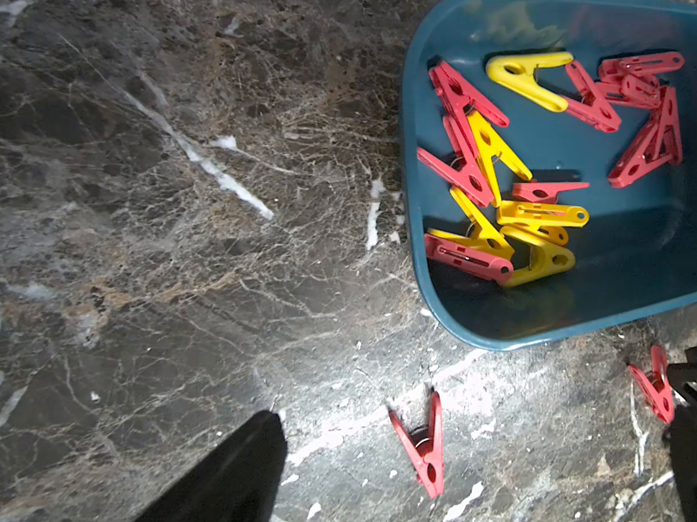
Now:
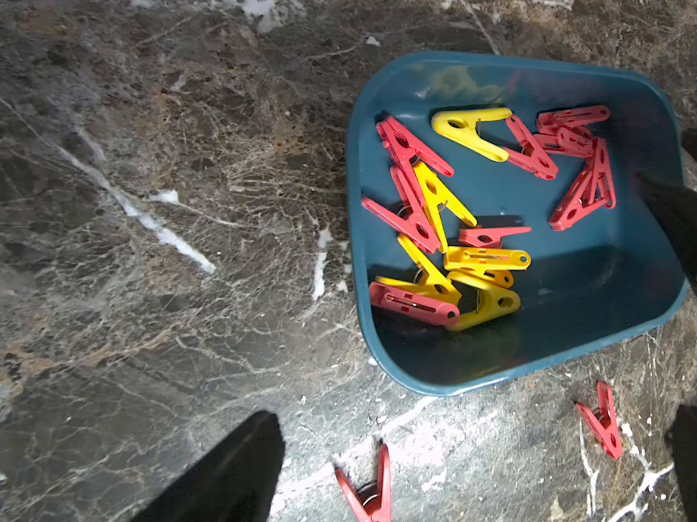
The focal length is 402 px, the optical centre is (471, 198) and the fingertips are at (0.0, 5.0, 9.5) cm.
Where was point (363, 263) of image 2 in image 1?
[418, 214]
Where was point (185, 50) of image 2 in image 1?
out of view
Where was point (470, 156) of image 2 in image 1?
[526, 105]
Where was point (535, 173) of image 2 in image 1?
[596, 125]
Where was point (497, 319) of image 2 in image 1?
[551, 276]
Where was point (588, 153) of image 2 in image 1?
[654, 104]
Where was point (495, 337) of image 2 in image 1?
[548, 295]
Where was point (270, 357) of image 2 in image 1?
[326, 303]
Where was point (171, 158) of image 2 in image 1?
[228, 103]
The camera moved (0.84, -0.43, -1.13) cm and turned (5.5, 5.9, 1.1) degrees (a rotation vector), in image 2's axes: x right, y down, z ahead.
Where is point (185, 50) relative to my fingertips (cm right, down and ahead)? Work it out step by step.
Match in image 1: out of view, so can't triangulate
Depth: about 21.2 cm
Right of the camera: about -15.1 cm
Down from the camera: about -7.3 cm
Offset = (right, down, depth) - fingertips = (-15.1, -7.3, 21.2) - (0.0, 5.0, 9.5) = (-15.1, -12.3, 11.7) cm
Between the fingers? no
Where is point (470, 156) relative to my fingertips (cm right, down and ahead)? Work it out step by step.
Match in image 1: (526, 105)
Lens distortion: small, but non-square pixels can throw off triangulation
Depth: about 28.6 cm
Right of the camera: about -0.1 cm
Down from the camera: about -2.8 cm
Offset = (right, down, depth) - fingertips = (-0.1, -2.8, 28.6) - (0.0, 5.0, 9.5) = (-0.1, -7.8, 19.1) cm
Between the fingers? no
